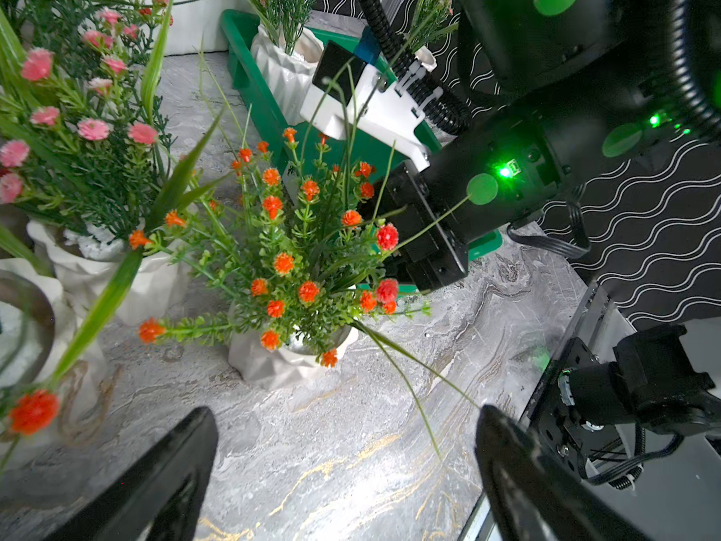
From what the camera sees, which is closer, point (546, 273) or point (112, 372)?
point (112, 372)

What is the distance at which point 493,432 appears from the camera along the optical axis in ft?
0.299

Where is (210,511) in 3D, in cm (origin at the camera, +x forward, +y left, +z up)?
(20.1, 9.9, -14.7)

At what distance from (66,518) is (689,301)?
80.7 centimetres

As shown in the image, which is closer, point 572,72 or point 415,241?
point 572,72

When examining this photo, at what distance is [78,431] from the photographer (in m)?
0.185

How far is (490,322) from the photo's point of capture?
1.375ft

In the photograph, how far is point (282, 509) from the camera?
221 mm

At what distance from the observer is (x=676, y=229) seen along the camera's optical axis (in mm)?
509

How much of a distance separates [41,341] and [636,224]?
2.497ft

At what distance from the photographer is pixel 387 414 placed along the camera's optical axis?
0.954 ft

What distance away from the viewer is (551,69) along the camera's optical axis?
129mm

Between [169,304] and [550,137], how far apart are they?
268mm

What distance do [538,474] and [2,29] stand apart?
247mm

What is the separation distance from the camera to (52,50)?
0.131 metres

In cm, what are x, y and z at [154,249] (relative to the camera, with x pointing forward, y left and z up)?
(16.6, 11.7, 1.1)

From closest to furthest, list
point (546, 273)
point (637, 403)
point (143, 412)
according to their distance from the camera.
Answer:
point (143, 412)
point (637, 403)
point (546, 273)

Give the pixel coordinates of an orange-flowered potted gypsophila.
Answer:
[287,360]
